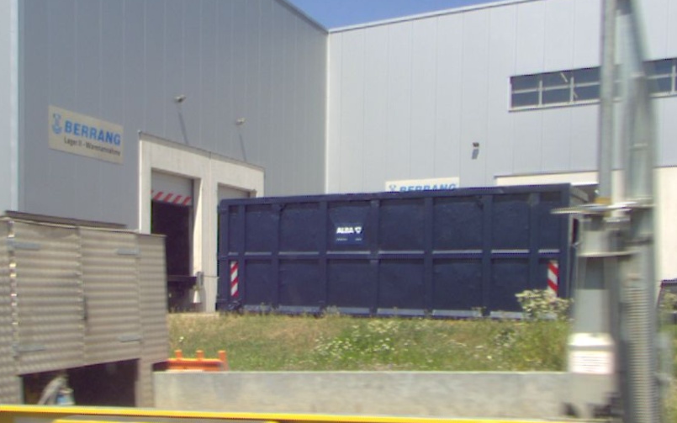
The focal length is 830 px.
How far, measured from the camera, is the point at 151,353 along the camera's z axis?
6607 millimetres

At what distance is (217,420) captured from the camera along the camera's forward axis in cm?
616

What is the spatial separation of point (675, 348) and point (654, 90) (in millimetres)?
1018

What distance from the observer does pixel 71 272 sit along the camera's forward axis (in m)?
5.69

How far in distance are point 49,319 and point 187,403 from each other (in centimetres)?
154

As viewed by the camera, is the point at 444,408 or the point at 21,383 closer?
the point at 21,383

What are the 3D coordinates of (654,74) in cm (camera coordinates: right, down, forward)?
(126, -52, 368)

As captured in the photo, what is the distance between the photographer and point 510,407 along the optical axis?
5.67 meters

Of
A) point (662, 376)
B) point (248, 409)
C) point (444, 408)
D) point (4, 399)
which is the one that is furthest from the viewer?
point (248, 409)

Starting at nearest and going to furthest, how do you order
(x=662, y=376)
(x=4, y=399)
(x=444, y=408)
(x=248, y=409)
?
(x=662, y=376)
(x=4, y=399)
(x=444, y=408)
(x=248, y=409)

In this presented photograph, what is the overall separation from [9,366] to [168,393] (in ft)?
6.10

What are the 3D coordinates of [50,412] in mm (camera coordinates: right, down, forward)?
(-2016, 1338, 5463)

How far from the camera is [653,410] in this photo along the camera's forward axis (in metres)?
3.41

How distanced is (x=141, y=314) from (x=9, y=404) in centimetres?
176

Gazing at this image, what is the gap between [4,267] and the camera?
5.05m

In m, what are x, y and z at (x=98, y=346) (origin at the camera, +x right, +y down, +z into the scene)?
(-1.80, 0.96, 5.95)

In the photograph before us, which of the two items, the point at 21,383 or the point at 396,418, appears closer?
the point at 21,383

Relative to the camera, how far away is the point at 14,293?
5.07m

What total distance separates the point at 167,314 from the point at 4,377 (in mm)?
2032

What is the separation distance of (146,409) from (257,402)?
3.11ft

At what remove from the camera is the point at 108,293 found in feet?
20.0

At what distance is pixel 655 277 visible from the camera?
3.63 m
